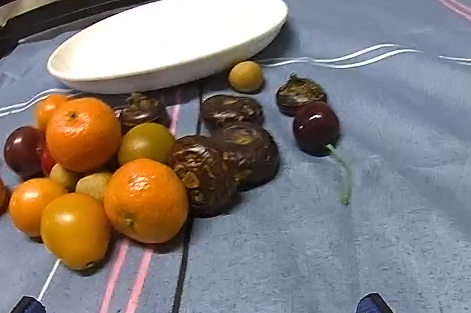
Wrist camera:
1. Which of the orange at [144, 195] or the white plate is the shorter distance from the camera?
orange
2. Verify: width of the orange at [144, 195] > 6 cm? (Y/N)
N.
